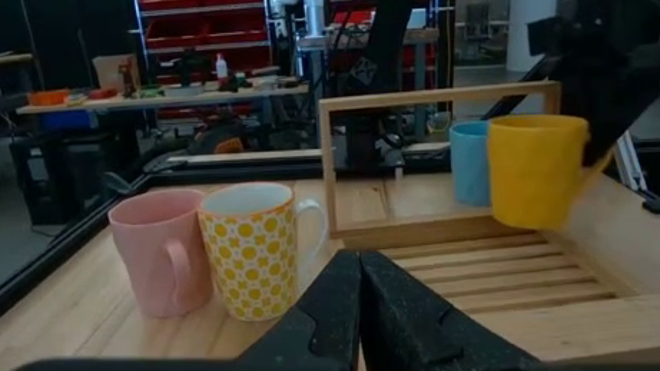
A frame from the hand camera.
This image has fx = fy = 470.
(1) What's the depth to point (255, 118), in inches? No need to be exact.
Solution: 138
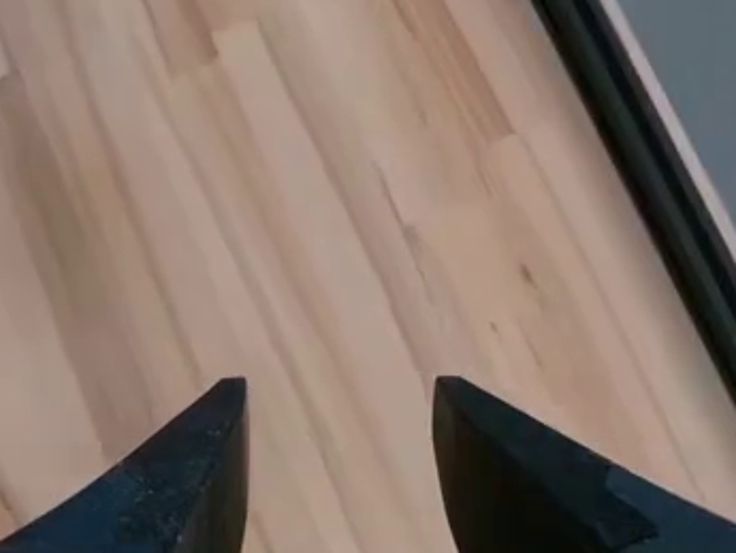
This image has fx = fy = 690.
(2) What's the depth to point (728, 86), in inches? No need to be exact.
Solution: 56
